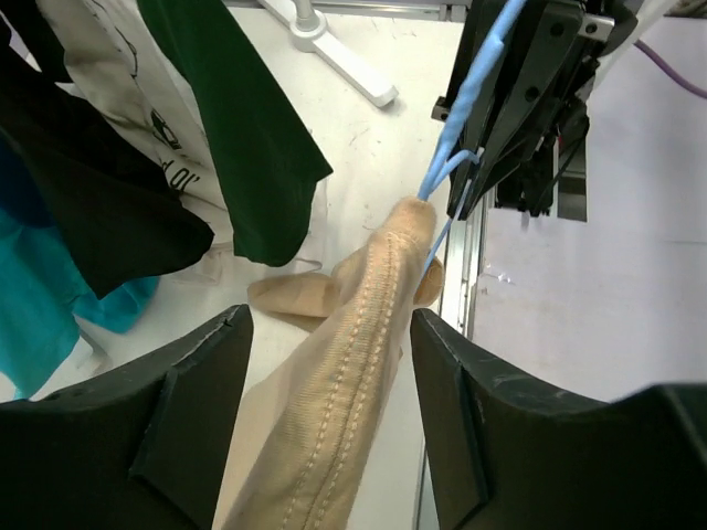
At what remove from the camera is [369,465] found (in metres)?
0.47

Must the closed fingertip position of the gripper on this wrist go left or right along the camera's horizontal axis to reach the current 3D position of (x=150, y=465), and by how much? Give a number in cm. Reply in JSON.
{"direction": "left", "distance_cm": 2.9}

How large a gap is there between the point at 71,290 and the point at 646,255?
0.62 meters

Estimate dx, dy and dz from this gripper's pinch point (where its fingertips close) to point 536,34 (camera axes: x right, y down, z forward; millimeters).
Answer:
(109, -144, 84)

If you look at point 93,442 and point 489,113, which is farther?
point 489,113

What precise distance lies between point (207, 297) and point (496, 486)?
1.683 feet

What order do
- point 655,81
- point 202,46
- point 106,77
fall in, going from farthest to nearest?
point 655,81
point 106,77
point 202,46

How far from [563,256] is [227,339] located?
19.94 inches

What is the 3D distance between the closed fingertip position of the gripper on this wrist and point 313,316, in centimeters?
37.2

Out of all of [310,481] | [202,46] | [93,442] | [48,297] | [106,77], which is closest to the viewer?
[93,442]

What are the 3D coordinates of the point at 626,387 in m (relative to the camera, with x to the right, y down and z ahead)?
(0.312, 0.131, 0.476)

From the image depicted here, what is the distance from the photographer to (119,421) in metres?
0.07

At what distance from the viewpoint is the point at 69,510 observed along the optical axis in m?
0.06

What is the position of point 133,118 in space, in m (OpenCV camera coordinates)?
(-0.277, -0.197, 0.562)

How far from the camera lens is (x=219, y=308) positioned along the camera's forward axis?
0.54m

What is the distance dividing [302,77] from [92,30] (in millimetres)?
273

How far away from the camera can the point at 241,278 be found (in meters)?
0.55

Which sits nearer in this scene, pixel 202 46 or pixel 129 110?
pixel 202 46

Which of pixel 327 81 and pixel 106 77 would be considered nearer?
pixel 106 77

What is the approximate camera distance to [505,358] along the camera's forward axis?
0.49 meters

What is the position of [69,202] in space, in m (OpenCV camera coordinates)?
(-0.187, -0.045, 0.290)

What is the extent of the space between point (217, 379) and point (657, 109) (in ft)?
2.32

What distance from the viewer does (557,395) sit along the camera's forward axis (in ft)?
0.25

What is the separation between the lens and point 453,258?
1.770 feet

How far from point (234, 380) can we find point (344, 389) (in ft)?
0.13

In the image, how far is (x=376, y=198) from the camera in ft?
1.88

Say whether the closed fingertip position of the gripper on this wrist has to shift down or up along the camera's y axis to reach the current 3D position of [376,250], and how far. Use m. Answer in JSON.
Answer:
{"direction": "up", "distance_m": 0.023}
